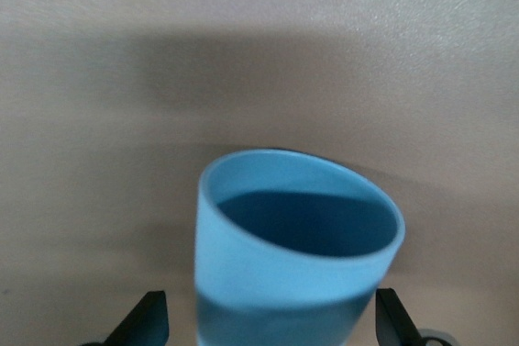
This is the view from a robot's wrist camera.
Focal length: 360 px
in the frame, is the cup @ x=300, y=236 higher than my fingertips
yes
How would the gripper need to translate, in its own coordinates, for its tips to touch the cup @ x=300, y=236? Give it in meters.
0.013 to the right, then 0.027 up, then 0.006 forward
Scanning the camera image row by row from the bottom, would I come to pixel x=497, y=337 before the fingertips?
yes
